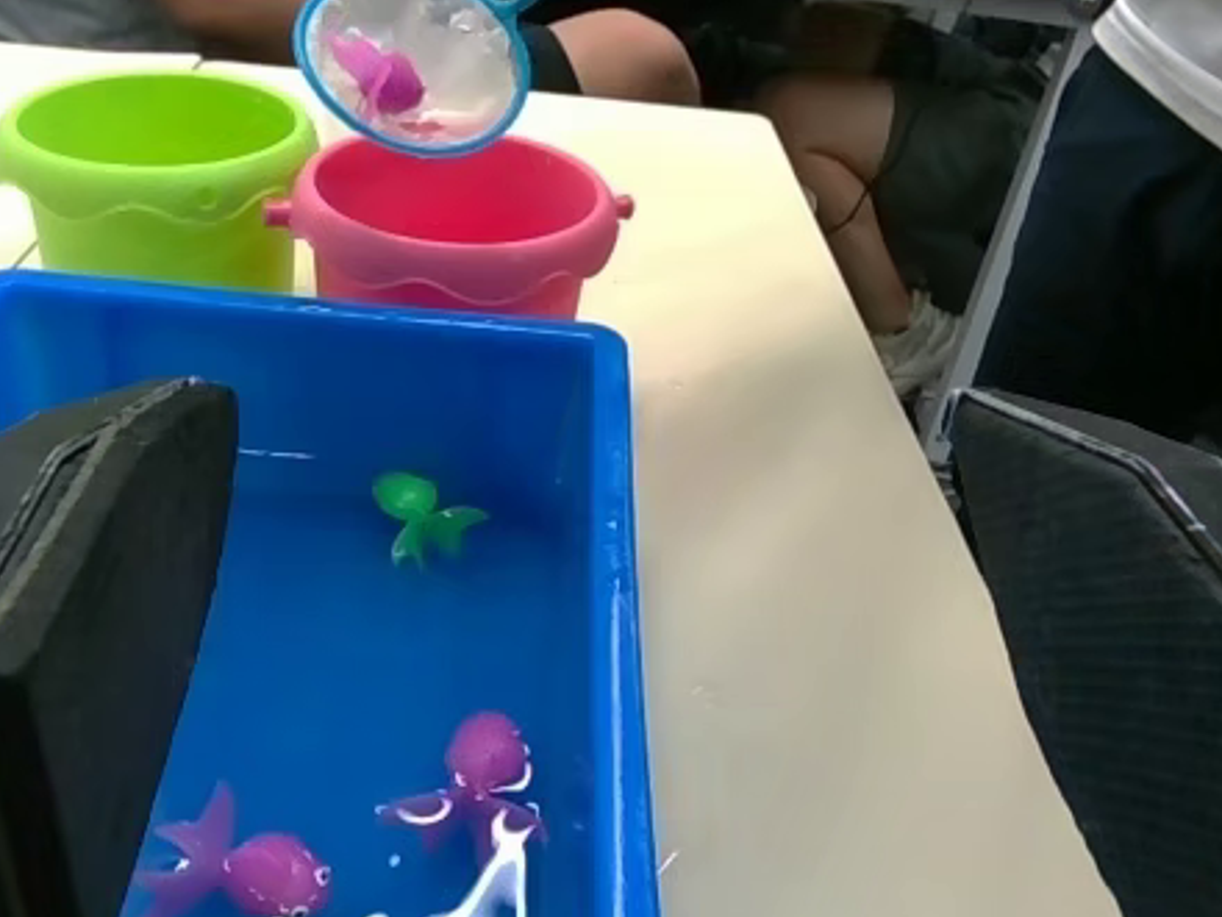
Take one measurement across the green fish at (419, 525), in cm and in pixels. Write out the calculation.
Physical span ≈ 2.9 cm
Endpoints: (377, 501), (459, 548)
Span in pixels = sqrt((459 - 377)^2 + (548 - 501)^2) = 95 px
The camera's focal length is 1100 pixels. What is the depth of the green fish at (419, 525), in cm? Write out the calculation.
Distance = focal length * physical span / span in pixels = 1100 * 2.9 / 95 = 33.6 cm
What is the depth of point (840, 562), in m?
0.37
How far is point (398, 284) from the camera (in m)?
0.35
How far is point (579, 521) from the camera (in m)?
0.29
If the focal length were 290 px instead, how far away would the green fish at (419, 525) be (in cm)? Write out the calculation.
Distance = focal length * physical span / span in pixels = 290 * 2.9 / 95 = 8.9 cm
